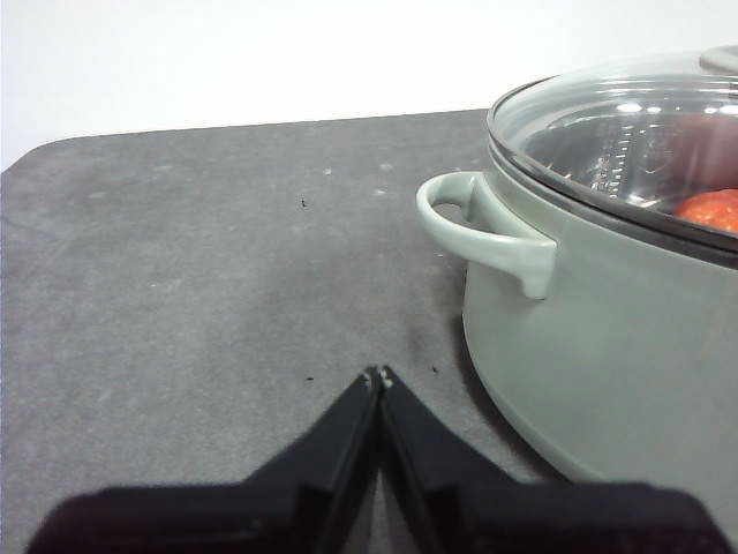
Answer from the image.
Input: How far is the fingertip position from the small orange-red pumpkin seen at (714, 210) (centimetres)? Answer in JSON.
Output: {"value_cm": 22.2}
